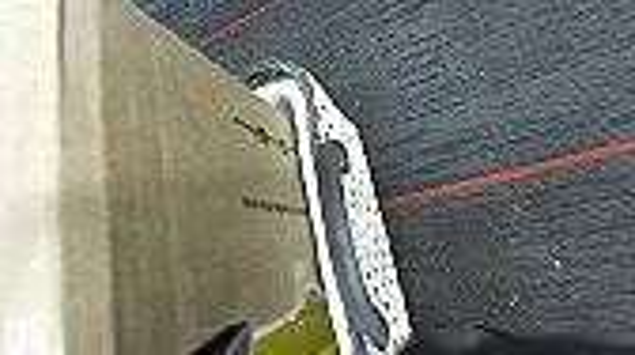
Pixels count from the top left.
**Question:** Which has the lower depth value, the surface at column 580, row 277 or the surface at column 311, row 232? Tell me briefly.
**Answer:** The surface at column 311, row 232 is in front.

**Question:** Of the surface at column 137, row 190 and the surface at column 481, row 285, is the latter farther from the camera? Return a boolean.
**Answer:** true

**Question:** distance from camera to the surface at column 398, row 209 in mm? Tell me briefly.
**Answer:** The camera is 374 mm from the surface at column 398, row 209.

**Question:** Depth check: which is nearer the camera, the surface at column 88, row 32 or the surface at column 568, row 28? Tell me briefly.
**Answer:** It looks like the surface at column 88, row 32 is nearer.

